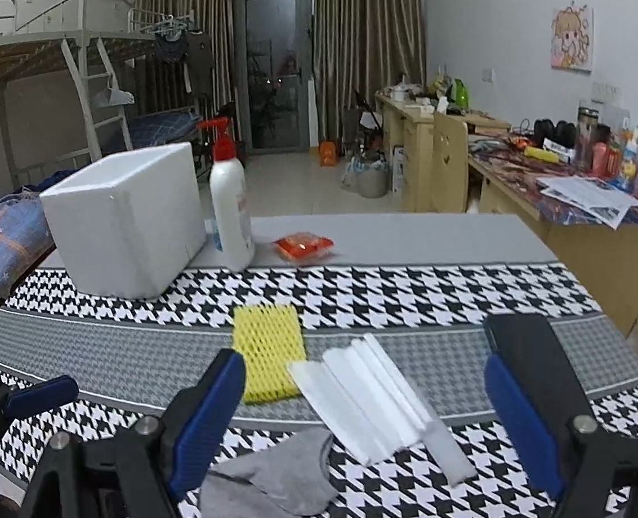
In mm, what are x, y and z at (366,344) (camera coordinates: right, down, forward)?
(43, 79, 311)

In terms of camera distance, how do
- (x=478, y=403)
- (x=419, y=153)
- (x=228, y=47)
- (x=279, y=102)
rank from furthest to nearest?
(x=279, y=102)
(x=228, y=47)
(x=419, y=153)
(x=478, y=403)

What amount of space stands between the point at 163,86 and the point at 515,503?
4387 millimetres

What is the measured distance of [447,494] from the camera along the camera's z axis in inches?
7.45

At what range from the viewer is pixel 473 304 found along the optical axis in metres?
0.37

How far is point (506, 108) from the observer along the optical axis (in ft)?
5.42

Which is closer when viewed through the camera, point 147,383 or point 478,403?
point 478,403

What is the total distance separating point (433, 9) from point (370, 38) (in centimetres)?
75.2

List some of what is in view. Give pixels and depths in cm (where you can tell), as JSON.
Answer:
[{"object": "grey cloth", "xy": [266, 493], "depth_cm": 19.9}, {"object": "red packet", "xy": [305, 245], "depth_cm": 45.6}, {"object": "black phone", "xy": [533, 344], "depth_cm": 28.3}, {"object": "yellow foam net", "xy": [268, 352]}, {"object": "white foam box", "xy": [125, 220], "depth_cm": 34.5}, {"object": "white pump bottle", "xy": [230, 209], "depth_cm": 41.2}]

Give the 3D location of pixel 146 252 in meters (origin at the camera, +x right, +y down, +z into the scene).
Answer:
(-0.211, -0.008, 0.383)

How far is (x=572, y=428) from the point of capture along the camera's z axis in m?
0.06

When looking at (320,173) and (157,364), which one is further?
(320,173)

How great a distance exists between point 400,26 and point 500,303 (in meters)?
3.74

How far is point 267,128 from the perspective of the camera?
12.733ft

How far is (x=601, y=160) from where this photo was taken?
0.77m

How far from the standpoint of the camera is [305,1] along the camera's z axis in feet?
10.09

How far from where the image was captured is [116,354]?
0.33 meters

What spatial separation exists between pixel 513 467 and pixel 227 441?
0.23m
